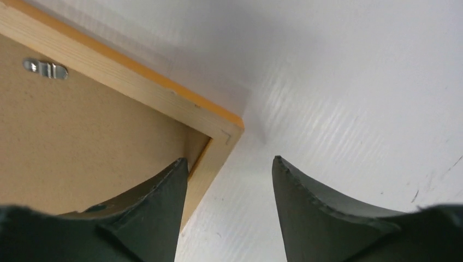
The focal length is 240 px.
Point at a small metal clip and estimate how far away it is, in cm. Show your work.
Location: (53, 71)
Edges: (23, 61), (67, 75)
Apparent size = √((67 - 23)² + (75 - 61)²) = 46 px
Actual size ≈ 2.5 cm
Depth = focal length × actual size / apparent size = 240 × 2.5 / 46 = 13.0 cm
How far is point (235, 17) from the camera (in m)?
0.13
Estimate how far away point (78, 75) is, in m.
0.14
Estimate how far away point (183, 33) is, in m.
0.13
